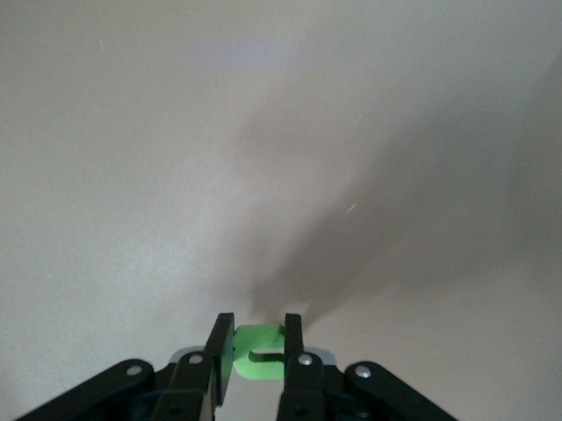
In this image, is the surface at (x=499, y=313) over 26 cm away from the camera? Nope.
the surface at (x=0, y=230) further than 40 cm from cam Nope.
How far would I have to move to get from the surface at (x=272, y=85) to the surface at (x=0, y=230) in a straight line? 17 cm or so.
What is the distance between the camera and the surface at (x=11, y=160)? Approximately 18 cm.
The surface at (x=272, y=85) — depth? That's 17 cm.
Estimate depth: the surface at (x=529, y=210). Close to 17 cm.
